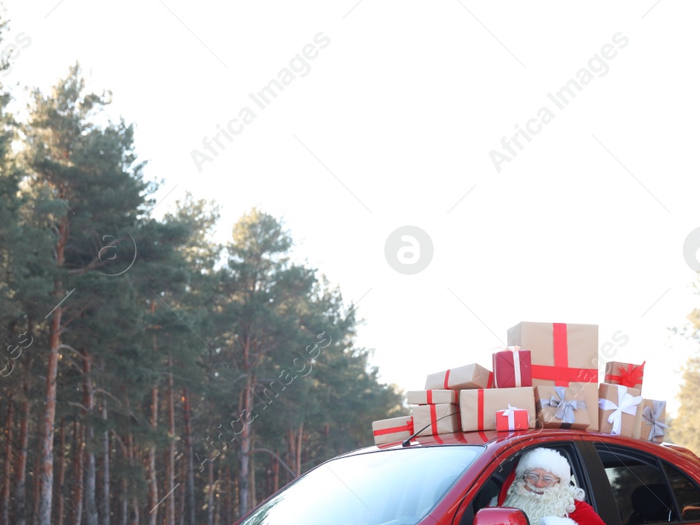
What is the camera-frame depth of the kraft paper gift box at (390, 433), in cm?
707.4
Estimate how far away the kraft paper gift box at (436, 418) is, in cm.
652.0
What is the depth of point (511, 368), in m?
6.453
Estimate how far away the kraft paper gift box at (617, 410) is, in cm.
653.9
